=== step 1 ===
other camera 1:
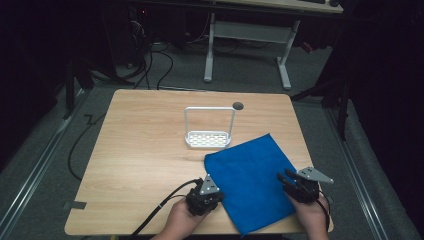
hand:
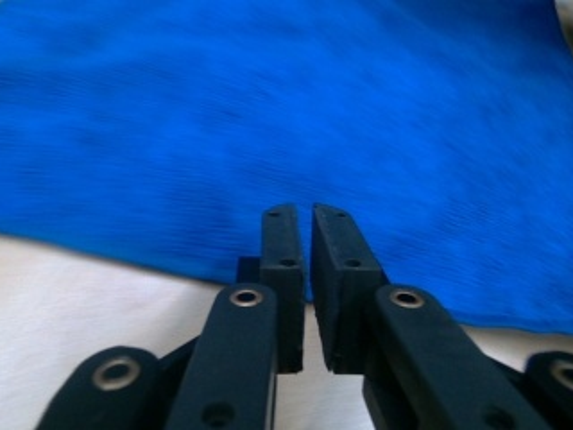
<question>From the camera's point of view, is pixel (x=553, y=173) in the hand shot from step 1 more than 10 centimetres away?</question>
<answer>yes</answer>
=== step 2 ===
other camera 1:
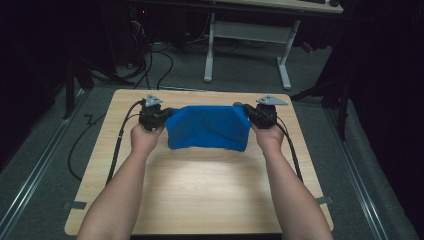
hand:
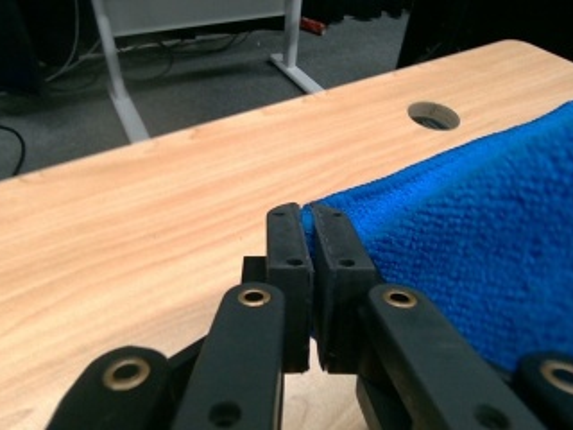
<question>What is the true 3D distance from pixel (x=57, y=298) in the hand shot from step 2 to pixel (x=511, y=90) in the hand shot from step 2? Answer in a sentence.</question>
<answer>Pixel (x=57, y=298) in the hand shot from step 2 and pixel (x=511, y=90) in the hand shot from step 2 are 46.6 centimetres apart.</answer>
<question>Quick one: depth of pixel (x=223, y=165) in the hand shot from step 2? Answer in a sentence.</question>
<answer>Pixel (x=223, y=165) in the hand shot from step 2 appears at a camera distance of 30.2 centimetres.</answer>
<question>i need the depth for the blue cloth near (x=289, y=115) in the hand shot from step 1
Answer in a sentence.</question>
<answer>The blue cloth near (x=289, y=115) in the hand shot from step 1 lies at roughly 17.0 centimetres from the camera.</answer>
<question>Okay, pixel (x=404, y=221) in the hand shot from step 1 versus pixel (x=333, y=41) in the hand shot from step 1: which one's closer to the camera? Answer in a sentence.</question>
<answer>Comparing pixel (x=404, y=221) in the hand shot from step 1 with pixel (x=333, y=41) in the hand shot from step 1, the nearer to the camera is pixel (x=404, y=221) in the hand shot from step 1.</answer>
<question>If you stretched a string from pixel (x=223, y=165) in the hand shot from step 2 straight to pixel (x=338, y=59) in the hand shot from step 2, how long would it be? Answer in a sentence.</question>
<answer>From pixel (x=223, y=165) in the hand shot from step 2 to pixel (x=338, y=59) in the hand shot from step 2 it is 177.1 centimetres.</answer>
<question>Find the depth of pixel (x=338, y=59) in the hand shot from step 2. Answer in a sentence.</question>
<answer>The camera sees pixel (x=338, y=59) in the hand shot from step 2 at a depth of 189.4 centimetres.</answer>
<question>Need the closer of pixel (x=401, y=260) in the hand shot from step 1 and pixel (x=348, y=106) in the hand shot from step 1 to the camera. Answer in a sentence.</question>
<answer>From the camera's viewpoint, the closer of pixel (x=401, y=260) in the hand shot from step 1 and pixel (x=348, y=106) in the hand shot from step 1 is pixel (x=401, y=260) in the hand shot from step 1.</answer>
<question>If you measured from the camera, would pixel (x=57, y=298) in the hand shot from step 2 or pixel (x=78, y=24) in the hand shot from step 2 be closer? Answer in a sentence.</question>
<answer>Comparing pixel (x=57, y=298) in the hand shot from step 2 and pixel (x=78, y=24) in the hand shot from step 2, the smaller distance from the camera belongs to pixel (x=57, y=298) in the hand shot from step 2.</answer>
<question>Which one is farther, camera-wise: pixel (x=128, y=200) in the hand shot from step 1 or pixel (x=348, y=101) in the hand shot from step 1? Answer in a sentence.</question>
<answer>Of pixel (x=128, y=200) in the hand shot from step 1 and pixel (x=348, y=101) in the hand shot from step 1, the more remote from the camera is pixel (x=348, y=101) in the hand shot from step 1.</answer>
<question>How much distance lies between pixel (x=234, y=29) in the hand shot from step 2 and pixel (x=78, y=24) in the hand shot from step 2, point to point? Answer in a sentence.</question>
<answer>The Euclidean distance from pixel (x=234, y=29) in the hand shot from step 2 to pixel (x=78, y=24) in the hand shot from step 2 measures 74.1 centimetres.</answer>
